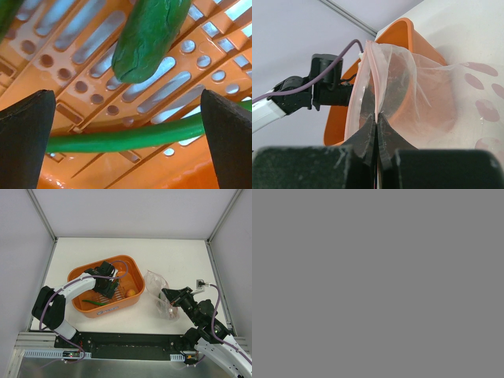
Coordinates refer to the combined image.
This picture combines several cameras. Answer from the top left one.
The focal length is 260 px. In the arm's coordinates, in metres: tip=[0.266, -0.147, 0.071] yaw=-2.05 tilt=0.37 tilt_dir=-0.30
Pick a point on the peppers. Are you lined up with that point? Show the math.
Peppers: pixel (135, 138)
Going straight down, the gripper lands at: (128, 68)
Offset right in the image ≈ 0.005 m
Offset up in the image ≈ -0.056 m
Image right, in the arm's axes = (cos(yaw), sin(yaw)) = (cos(-2.05), sin(-2.05)) = (-0.461, -0.887)
Image up, in the arm's axes = (-sin(yaw), cos(yaw)) = (0.887, -0.461)
Move = offset right * image right + offset up * image up = 0.005 * (-0.461, -0.887) + (-0.056) * (0.887, -0.461) = (-0.052, 0.021) m
New position = tip + move = (0.266, -0.147) + (-0.052, 0.021) = (0.214, -0.126) m
Distance to move = sqrt((-0.052)^2 + 0.021^2) = 0.056 m
Lined up (within 0.02 m)? 0.056 >= 0.02, so no
